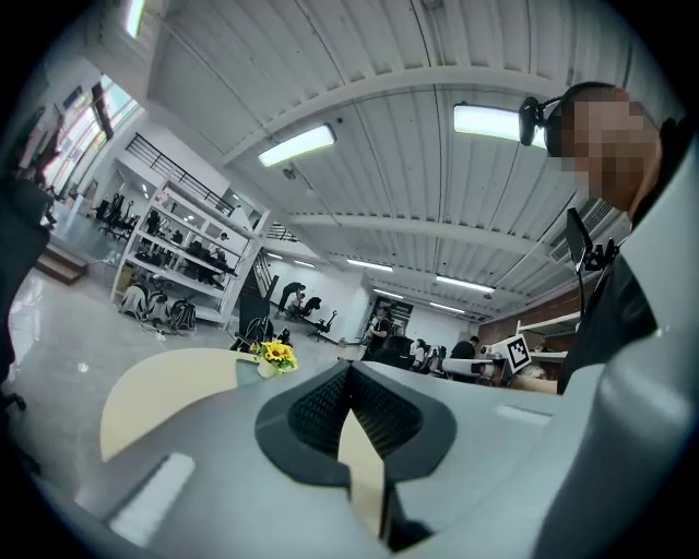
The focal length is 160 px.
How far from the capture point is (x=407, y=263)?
4.06 m

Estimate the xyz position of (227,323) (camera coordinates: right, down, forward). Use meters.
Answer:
(-2.400, 0.894, 2.728)

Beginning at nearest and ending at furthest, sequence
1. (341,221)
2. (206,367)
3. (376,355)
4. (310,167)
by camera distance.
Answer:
(206,367) < (376,355) < (310,167) < (341,221)

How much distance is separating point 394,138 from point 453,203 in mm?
1099

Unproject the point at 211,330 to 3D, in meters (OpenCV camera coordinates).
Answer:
(-2.362, 0.888, 2.241)

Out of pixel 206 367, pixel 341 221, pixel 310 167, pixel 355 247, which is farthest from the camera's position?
pixel 355 247

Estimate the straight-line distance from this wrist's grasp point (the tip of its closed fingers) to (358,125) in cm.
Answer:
201.1

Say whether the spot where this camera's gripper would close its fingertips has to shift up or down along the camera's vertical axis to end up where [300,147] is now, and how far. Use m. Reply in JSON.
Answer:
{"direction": "up", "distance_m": 1.390}

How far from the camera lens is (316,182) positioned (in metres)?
2.47

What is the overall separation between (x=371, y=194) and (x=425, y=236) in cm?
121.4

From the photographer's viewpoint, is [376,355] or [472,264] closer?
[376,355]

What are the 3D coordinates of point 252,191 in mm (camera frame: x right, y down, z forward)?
(-2037, -1805, 2913)

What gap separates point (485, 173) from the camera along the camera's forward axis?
1229 millimetres

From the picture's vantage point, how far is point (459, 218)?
6.589 ft

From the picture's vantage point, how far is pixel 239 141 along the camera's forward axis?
182.3 centimetres

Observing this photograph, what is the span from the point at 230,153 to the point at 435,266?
4606mm

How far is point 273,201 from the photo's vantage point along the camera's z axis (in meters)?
3.38

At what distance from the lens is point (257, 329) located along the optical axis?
1.36 m

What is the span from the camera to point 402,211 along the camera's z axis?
238.3 cm

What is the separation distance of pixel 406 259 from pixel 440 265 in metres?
0.81

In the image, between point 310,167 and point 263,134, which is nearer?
point 263,134

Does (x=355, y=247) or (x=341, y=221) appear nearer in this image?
(x=341, y=221)

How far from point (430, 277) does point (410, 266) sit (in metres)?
0.61

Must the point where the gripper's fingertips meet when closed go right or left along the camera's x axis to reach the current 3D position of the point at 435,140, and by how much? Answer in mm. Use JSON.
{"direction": "right", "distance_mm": 788}

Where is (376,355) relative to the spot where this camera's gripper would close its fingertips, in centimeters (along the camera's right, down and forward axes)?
(20.4, 59.3, 118.3)

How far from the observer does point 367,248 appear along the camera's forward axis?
13.672ft

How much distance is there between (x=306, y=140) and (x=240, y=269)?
2.75 metres
